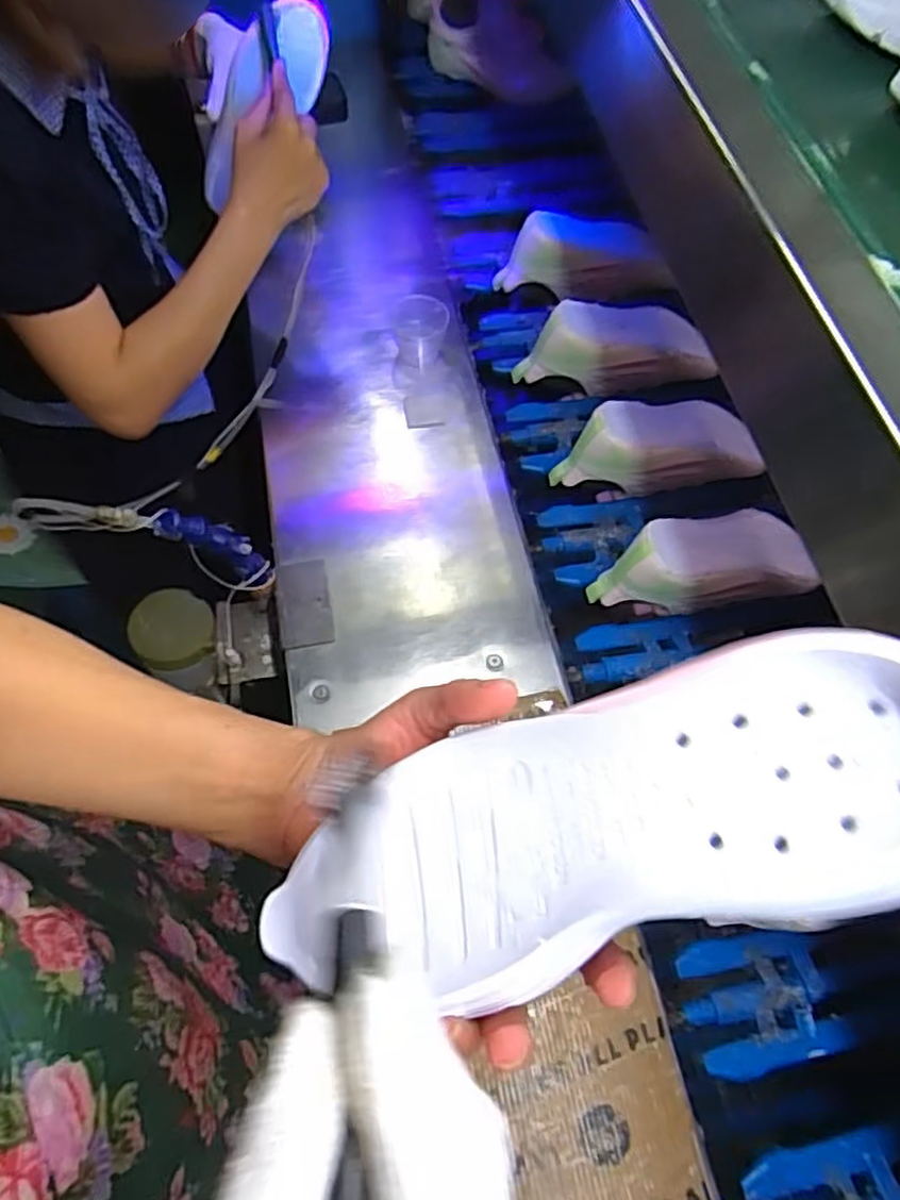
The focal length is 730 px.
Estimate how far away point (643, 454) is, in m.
0.69
